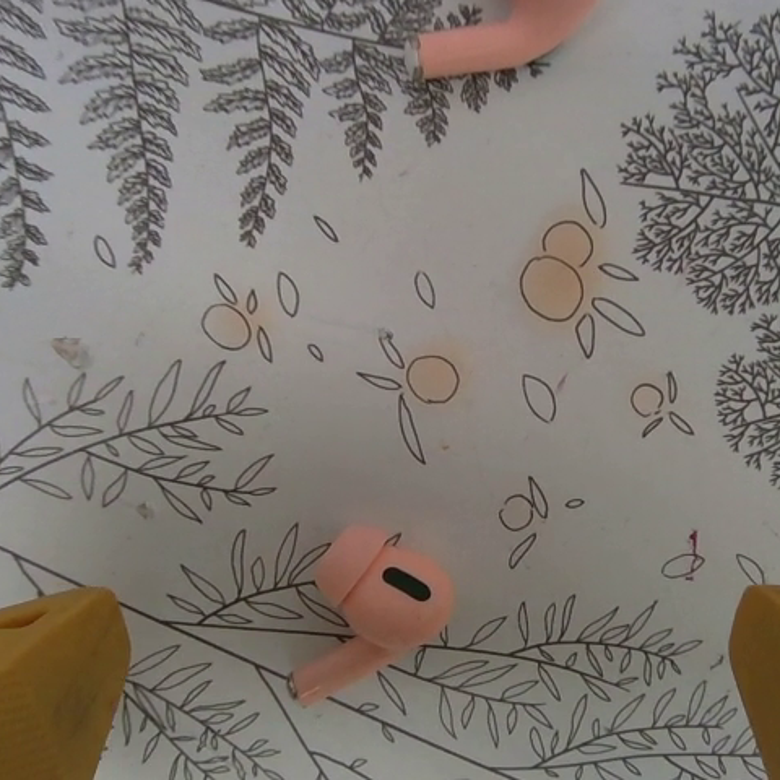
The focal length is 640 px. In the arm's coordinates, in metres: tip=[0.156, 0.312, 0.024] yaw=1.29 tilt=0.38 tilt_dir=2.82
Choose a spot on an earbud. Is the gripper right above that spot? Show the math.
Earbud: pixel (394, 593)
Where the gripper would land: (429, 608)
Error right in the image ≈ -0.005 m
Error up in the image ≈ 0.004 m
Image right, in the arm's axes = (cos(yaw), sin(yaw)) = (cos(1.29), sin(1.29)) = (0.277, 0.961)
Image up, in the arm's axes = (-sin(yaw), cos(yaw)) = (-0.961, 0.277)
Move = error right × image right + error up × image up = -0.005 × (0.277, 0.961) + 0.004 × (-0.961, 0.277) = (-0.005, -0.004) m
Goal = tip + move = (0.156, 0.312) + (-0.005, -0.004) = (0.151, 0.308) m
Distance to move = √((-0.005)² + (-0.004)²) = 0.006 m
Lined up (within 0.02 m)? 0.006 < 0.02, so yes
